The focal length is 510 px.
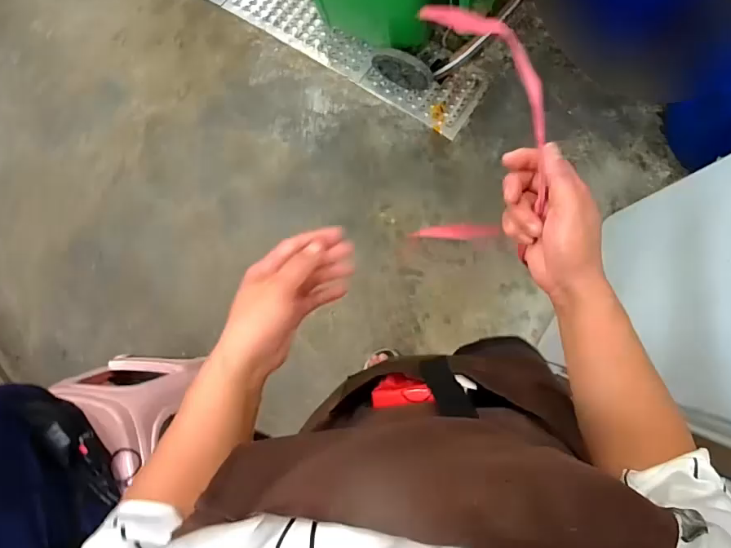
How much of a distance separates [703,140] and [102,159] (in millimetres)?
1921

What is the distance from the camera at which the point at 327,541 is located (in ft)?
0.715

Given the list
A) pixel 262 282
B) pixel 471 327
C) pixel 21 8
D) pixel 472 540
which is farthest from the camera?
pixel 21 8

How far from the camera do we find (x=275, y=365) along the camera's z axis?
0.399m

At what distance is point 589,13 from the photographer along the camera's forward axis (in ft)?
4.204

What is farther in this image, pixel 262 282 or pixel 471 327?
pixel 471 327

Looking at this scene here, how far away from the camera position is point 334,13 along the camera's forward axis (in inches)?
53.00

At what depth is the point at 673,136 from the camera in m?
1.346

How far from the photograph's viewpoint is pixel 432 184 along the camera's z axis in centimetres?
141.8

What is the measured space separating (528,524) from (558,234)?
23.4 cm

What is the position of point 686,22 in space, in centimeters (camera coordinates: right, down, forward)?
(92.0, -70.0, 109.3)

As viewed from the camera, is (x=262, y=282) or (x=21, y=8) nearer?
(x=262, y=282)

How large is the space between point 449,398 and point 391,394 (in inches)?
3.94

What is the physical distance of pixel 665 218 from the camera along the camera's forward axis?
2.753 ft

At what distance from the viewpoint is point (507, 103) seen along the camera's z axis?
146.1 cm

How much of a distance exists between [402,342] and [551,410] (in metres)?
0.833

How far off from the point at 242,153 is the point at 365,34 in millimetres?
513

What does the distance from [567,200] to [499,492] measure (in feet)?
0.750

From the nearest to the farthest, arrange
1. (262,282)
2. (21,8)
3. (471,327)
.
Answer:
(262,282) → (471,327) → (21,8)

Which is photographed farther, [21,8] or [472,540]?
[21,8]

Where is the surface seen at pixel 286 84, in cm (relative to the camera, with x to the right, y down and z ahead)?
(-24.7, -57.3, 145.0)

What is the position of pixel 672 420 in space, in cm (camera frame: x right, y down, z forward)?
(24.2, 12.5, 33.8)

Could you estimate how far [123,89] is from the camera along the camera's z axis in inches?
57.29
